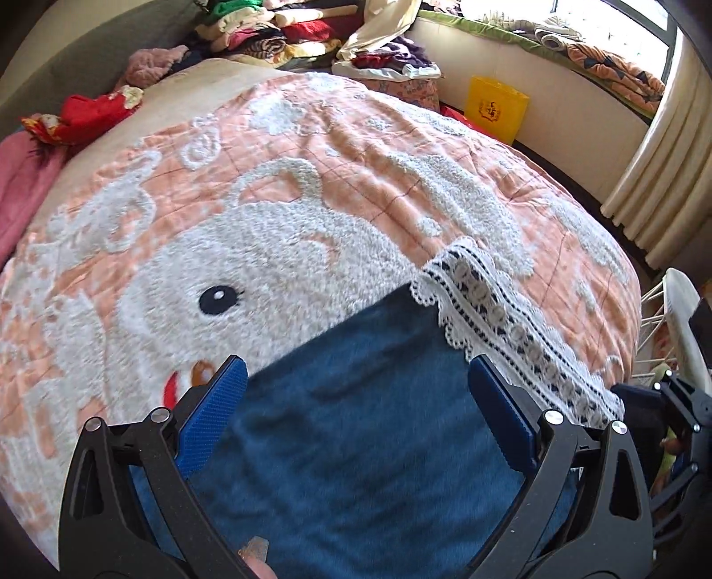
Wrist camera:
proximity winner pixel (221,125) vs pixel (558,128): pixel (221,125)
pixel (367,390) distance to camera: 136 millimetres
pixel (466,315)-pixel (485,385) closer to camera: pixel (485,385)
